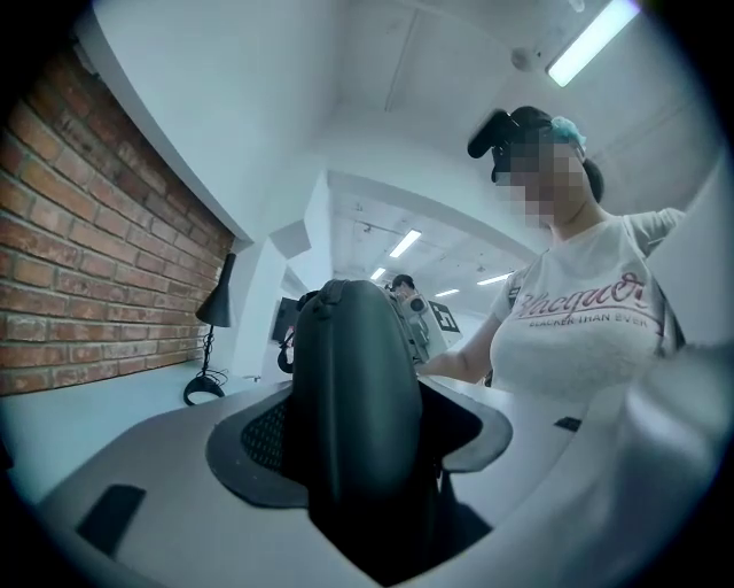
Between pixel (358, 187) and pixel (360, 312), the one that comes first in depth is pixel (360, 312).
The distance from the camera to pixel (462, 252) is 2736 mm.
Relative to the camera, pixel (452, 214) sits at a depth of 1249 mm.
Measured from the camera, the closer of pixel (244, 175) and pixel (377, 172) is pixel (244, 175).
The z-distance from the camera to pixel (275, 268) is 1093 mm.
Taking depth into account, pixel (275, 268) and pixel (244, 175) are 627 mm apart.
